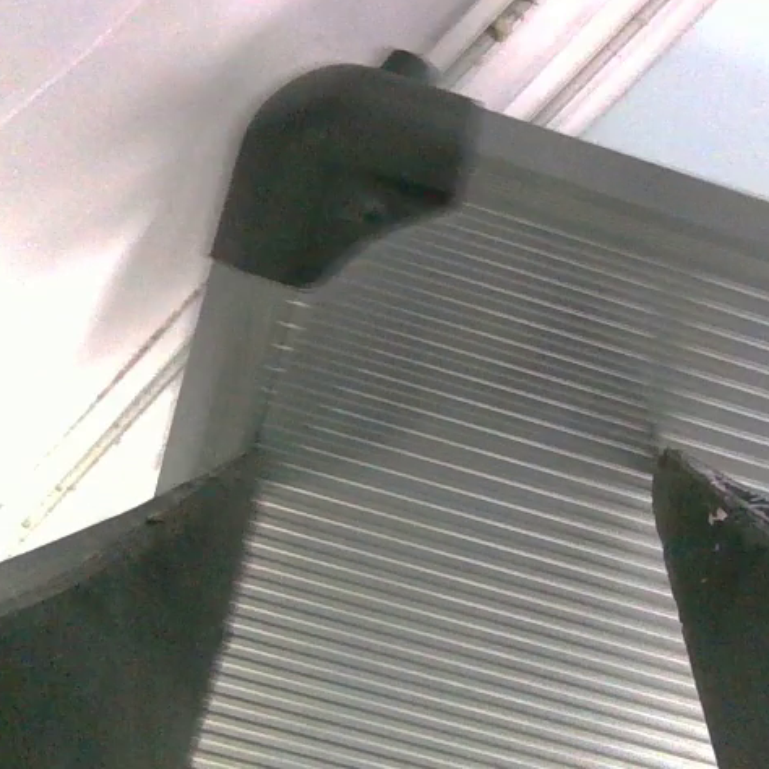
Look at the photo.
Please report the distance between the fingertips and the black corner cap at column 351, row 164. Answer: 2.6 inches
